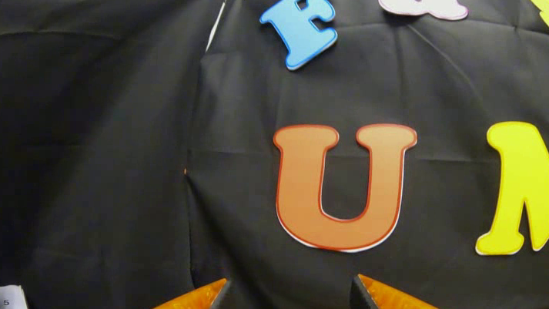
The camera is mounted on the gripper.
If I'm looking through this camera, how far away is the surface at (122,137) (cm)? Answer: About 56.3 cm from the camera.
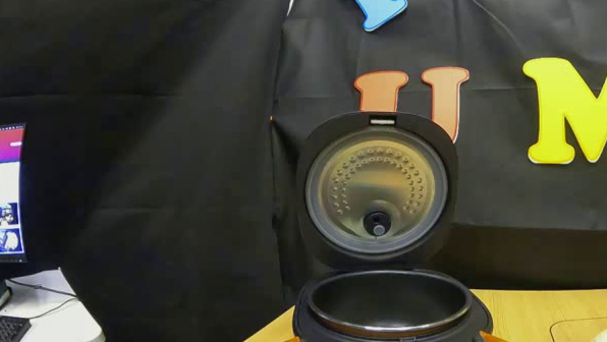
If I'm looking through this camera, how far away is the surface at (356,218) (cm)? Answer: About 41.9 cm from the camera.
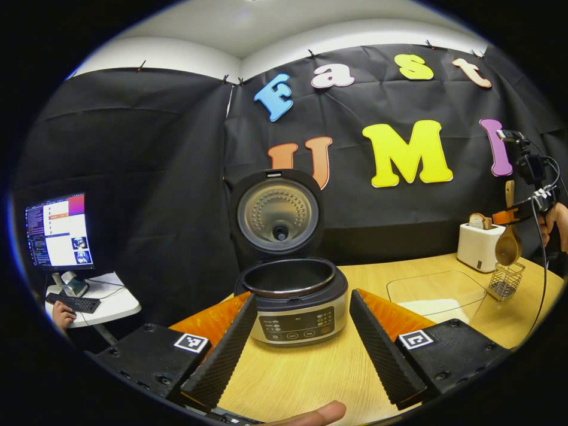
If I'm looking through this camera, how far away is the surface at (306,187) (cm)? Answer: About 40.3 cm from the camera.
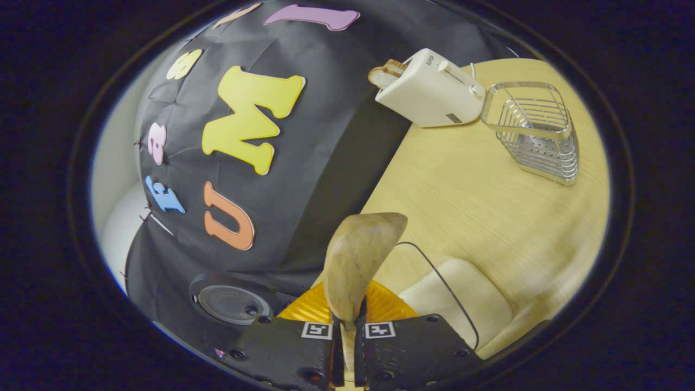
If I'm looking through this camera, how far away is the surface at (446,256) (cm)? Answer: About 24.7 cm from the camera.
